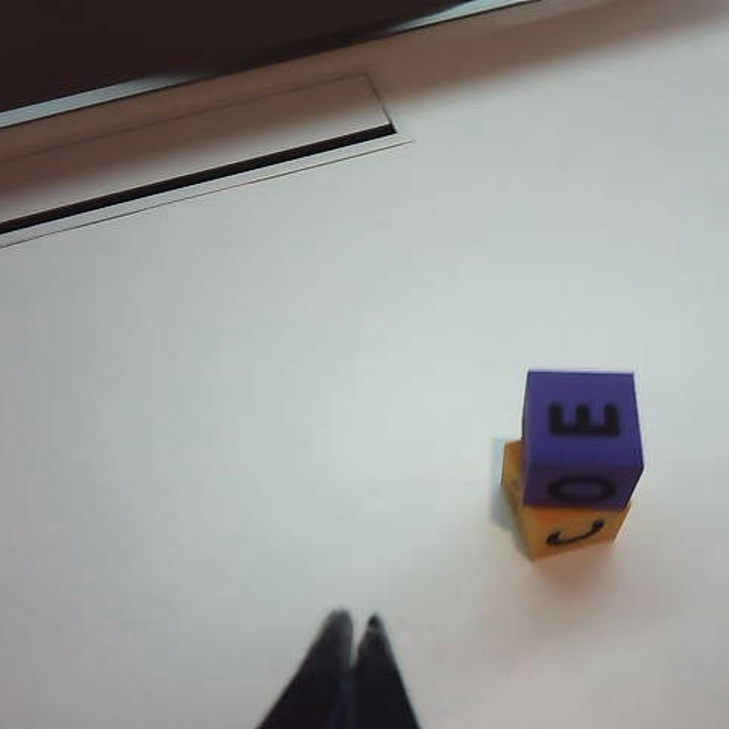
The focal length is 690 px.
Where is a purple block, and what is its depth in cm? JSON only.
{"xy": [582, 433], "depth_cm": 31.4}
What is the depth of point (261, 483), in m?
0.421
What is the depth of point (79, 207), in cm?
57.1
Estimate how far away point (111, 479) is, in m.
0.428
